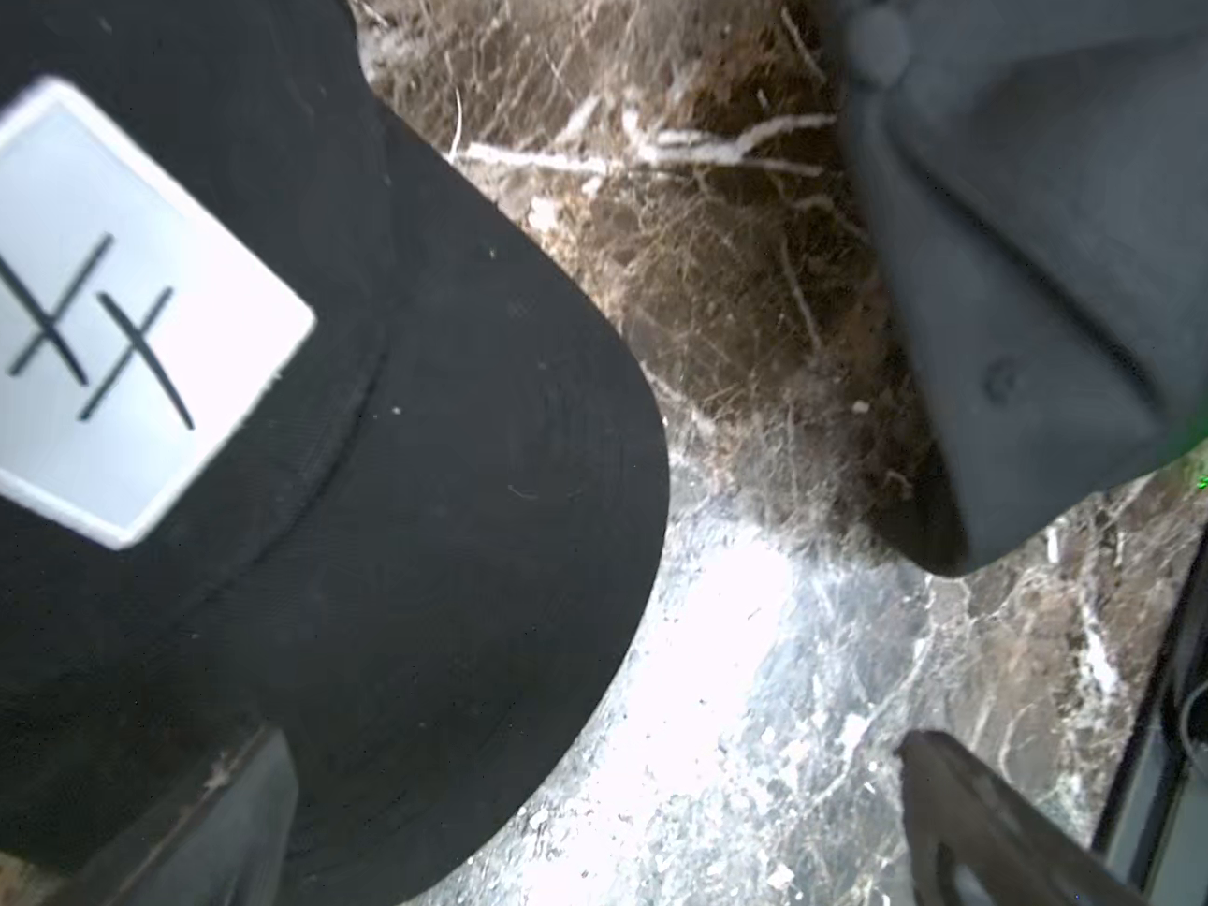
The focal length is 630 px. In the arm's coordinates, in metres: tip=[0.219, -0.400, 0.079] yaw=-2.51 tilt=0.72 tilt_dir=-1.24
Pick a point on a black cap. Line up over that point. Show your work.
Black cap: pixel (1056, 37)
Going straight down, the gripper lands at: (532, 683)
Offset right in the image ≈ 0.096 m
Offset up in the image ≈ 0.126 m
Image right, in the arm's axes = (cos(yaw), sin(yaw)) = (cos(-2.51), sin(-2.51)) = (-0.807, -0.590)
Image up, in the arm's axes = (-sin(yaw), cos(yaw)) = (0.590, -0.807)
Move = offset right × image right + offset up × image up = 0.096 × (-0.807, -0.590) + 0.126 × (0.590, -0.807) = (-0.003, -0.158) m
Target = tip + move = (0.219, -0.400) + (-0.003, -0.158) = (0.216, -0.558) m
Distance to move = √((-0.003)² + (-0.158)²) = 0.158 m
Lined up before the move (within 0.02 m)? 0.158 ≥ 0.02, so no
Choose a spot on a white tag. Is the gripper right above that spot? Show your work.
White tag: pixel (46, 326)
Going straight down, the gripper lands at: (532, 683)
Offset right in the image ≈ -0.086 m
Offset up in the image ≈ 0.060 m
Image right, in the arm's axes = (cos(yaw), sin(yaw)) = (cos(-2.51), sin(-2.51)) = (-0.807, -0.590)
Image up, in the arm's axes = (-sin(yaw), cos(yaw)) = (0.590, -0.807)
Move = offset right × image right + offset up × image up = -0.086 × (-0.807, -0.590) + 0.060 × (0.590, -0.807) = (0.105, 0.002) m
Target = tip + move = (0.219, -0.400) + (0.105, 0.002) = (0.324, -0.398) m
Distance to move = √(0.105² + 0.002²) = 0.105 m
Lined up (within 0.02 m)? 0.105 ≥ 0.02, so no
